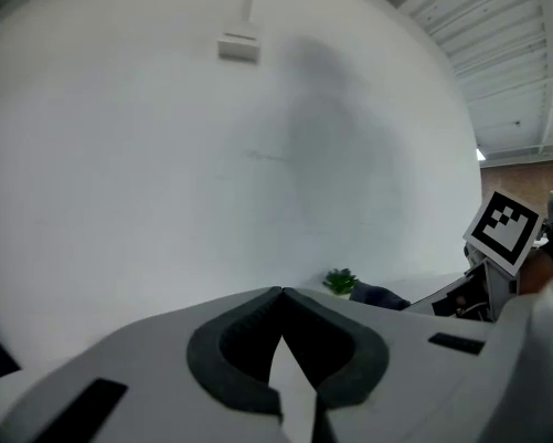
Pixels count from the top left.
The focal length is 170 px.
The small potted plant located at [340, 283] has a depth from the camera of 0.313 metres.
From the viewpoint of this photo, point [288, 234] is 0.327 metres away.
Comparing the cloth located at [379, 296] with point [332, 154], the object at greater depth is point [332, 154].
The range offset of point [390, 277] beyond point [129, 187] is 0.209 metres.
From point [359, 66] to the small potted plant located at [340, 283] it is 0.598 metres.
